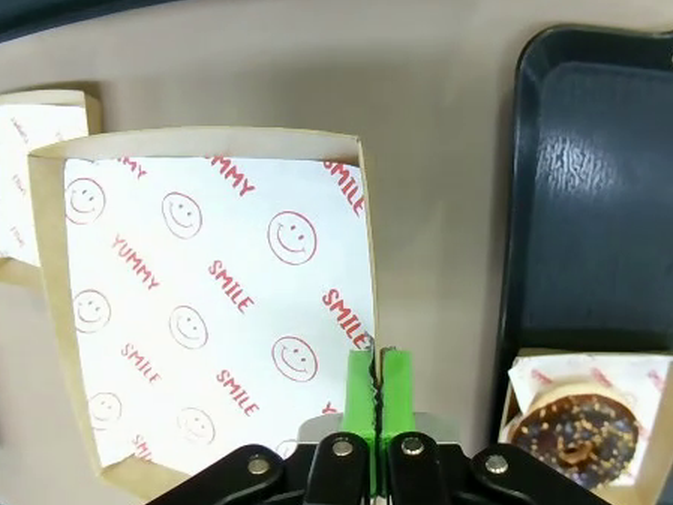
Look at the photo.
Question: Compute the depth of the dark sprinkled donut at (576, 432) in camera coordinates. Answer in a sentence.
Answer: The z-distance from the camera to the dark sprinkled donut at (576, 432) is 32.2 centimeters.

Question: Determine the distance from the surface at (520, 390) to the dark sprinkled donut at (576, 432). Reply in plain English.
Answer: Straight-line distance, the surface at (520, 390) to the dark sprinkled donut at (576, 432): 5.5 centimeters.

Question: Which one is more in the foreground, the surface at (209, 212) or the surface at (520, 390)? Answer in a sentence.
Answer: Weighing the surface at (209, 212) against the surface at (520, 390) for camera distance, the nearer is the surface at (209, 212).

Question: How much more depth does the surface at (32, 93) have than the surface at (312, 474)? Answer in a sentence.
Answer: The surface at (32, 93) sits deeper in the scene than the surface at (312, 474), by 25.6 centimeters.

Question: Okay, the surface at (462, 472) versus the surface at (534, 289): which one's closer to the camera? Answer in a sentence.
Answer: Of the surface at (462, 472) and the surface at (534, 289), the lower depth value goes to the surface at (462, 472).

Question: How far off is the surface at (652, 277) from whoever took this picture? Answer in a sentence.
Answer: The depth of the surface at (652, 277) is 31.6 centimeters.

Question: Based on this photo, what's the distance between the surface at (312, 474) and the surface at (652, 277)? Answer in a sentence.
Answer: The surface at (652, 277) lies at a distance from the surface at (312, 474) of about 30.6 centimeters.

